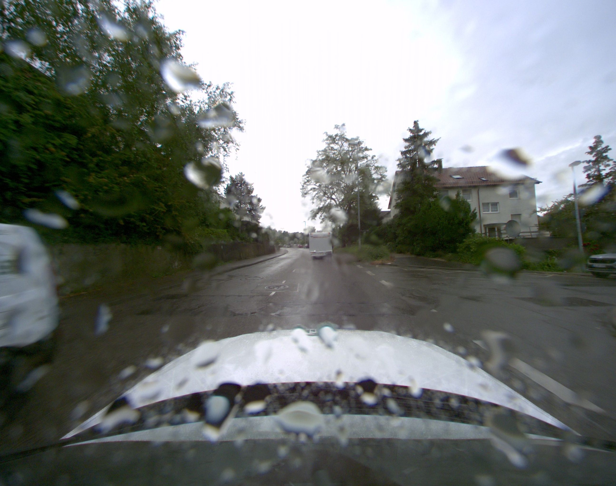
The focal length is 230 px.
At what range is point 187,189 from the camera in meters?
10.1

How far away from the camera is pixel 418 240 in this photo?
62.3ft

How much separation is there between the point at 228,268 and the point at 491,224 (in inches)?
1111

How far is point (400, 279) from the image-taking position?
966 centimetres

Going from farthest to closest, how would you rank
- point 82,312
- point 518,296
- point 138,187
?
point 138,187, point 518,296, point 82,312

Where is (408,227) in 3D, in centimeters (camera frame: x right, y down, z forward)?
(792, -116, 1891)

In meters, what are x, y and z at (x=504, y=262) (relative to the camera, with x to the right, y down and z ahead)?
(11.34, 1.22, 13.62)

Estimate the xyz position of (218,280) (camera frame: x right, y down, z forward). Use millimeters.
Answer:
(-4350, 1759, 10687)

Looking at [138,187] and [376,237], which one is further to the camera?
[376,237]

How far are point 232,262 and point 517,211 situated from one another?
103 feet

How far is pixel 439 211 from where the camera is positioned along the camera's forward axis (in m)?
17.0

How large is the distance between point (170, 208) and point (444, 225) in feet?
56.5

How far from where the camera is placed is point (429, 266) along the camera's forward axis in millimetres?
13360

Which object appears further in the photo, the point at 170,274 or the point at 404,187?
the point at 404,187

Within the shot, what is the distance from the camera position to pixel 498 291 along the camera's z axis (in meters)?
7.22

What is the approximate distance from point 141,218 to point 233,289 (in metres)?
5.14

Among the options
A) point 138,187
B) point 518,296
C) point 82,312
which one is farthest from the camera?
point 138,187

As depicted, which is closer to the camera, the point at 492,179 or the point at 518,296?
the point at 518,296

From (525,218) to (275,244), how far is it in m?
40.0

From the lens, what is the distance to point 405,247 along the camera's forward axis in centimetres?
2219

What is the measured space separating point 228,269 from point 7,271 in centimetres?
1214

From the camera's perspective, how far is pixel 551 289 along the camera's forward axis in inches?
290

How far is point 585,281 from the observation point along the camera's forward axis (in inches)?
345
